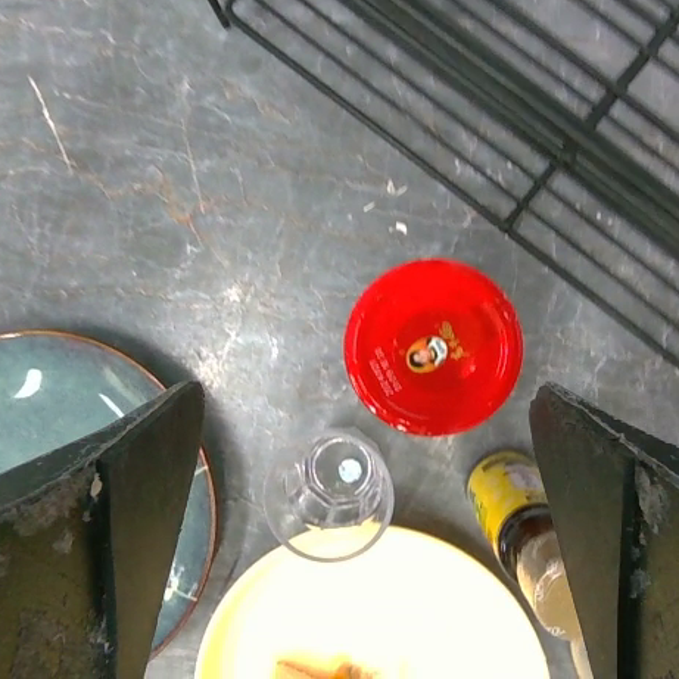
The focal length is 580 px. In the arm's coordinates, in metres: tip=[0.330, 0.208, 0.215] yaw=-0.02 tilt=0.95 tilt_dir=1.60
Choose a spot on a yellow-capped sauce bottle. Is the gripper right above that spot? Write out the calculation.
Yellow-capped sauce bottle: pixel (504, 483)
Going straight down, the gripper lands at: (376, 387)
Gap right in the picture ≈ 0.058 m
Gap up in the picture ≈ -0.049 m
Picture right, in the arm's axes = (cos(yaw), sin(yaw)) = (cos(-0.02), sin(-0.02)) = (1.000, -0.020)
Picture up, in the arm's axes = (-sin(yaw), cos(yaw)) = (0.020, 1.000)
Move = gap right × picture right + gap up × picture up = 0.058 × (1.000, -0.020) + (-0.049) × (0.020, 1.000) = (0.057, -0.050) m
Goal = tip + move = (0.330, 0.208) + (0.057, -0.050) = (0.387, 0.158) m
Length of the move = √(0.057² + (-0.050)²) = 0.076 m
Lined up (within 0.02 m)? 0.076 ≥ 0.02, so no
